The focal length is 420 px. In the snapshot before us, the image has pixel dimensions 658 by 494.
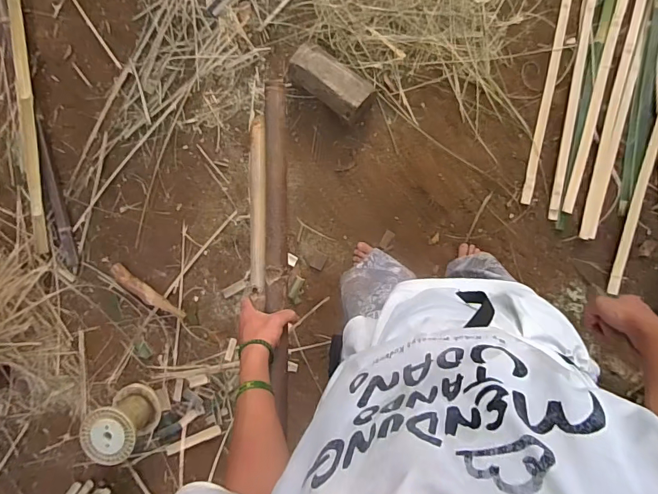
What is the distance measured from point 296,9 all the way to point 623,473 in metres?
1.560

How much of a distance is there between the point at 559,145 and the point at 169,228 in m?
1.400

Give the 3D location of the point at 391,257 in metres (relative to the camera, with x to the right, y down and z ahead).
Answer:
(0.214, 0.032, 1.415)

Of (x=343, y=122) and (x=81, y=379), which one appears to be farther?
(x=81, y=379)

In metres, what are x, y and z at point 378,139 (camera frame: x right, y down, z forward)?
(0.173, -0.374, 1.422)

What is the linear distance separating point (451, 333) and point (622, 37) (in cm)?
137.3

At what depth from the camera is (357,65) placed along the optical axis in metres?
1.407

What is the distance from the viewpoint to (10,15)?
1544 mm

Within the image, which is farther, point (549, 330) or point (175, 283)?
point (175, 283)

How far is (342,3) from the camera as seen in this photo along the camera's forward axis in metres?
1.394

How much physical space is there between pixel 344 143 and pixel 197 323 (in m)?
0.872

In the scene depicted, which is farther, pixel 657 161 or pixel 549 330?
pixel 657 161

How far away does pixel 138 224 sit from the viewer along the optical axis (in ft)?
5.261

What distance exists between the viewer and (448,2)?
51.94 inches

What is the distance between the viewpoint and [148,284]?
1.616 m

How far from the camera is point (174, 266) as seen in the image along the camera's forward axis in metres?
1.598

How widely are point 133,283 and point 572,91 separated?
1688 mm

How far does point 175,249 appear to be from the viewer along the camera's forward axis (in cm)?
159.1

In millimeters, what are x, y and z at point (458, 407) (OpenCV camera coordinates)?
(96, 118, 317)

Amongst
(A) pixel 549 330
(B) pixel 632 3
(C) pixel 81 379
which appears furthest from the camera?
(C) pixel 81 379

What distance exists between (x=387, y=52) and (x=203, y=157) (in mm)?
765

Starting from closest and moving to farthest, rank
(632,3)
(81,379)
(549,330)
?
(549,330) → (632,3) → (81,379)

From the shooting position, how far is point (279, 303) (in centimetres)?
73.4
